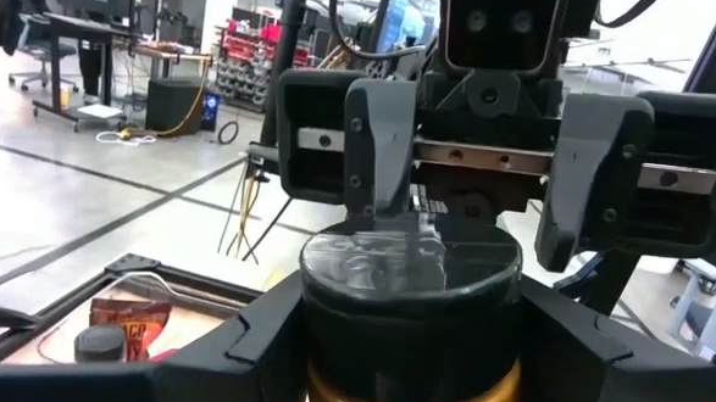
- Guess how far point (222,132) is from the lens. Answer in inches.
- It's about 197.4 inches away.
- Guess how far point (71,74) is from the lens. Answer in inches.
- It's about 170.8 inches away.
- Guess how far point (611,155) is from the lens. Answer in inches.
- It's about 5.1 inches away.
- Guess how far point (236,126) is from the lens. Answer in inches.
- It's about 208.0 inches away.
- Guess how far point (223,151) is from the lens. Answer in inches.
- It's about 176.1 inches away.
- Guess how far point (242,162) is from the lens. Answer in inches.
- It's about 168.5 inches away.
